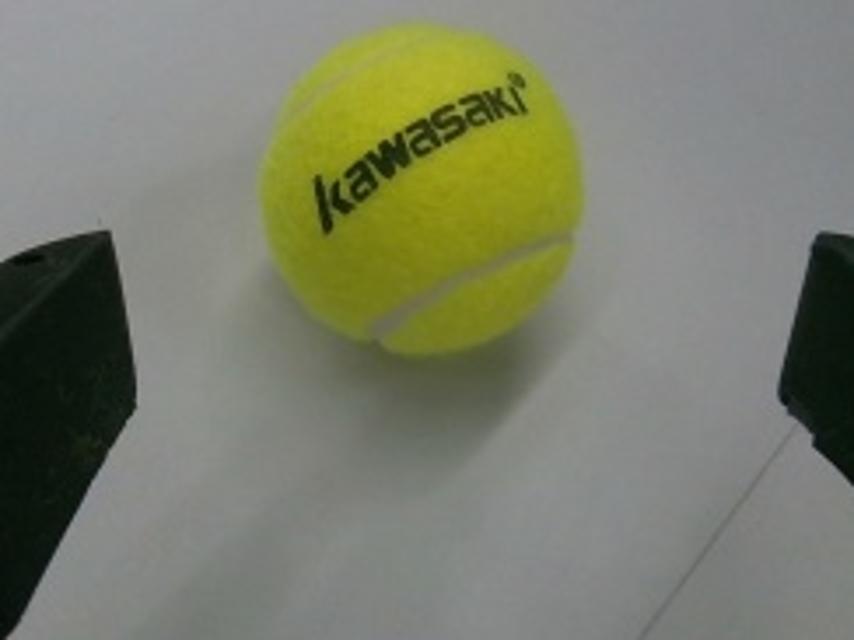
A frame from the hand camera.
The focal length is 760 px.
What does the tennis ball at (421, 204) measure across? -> 5.9 cm
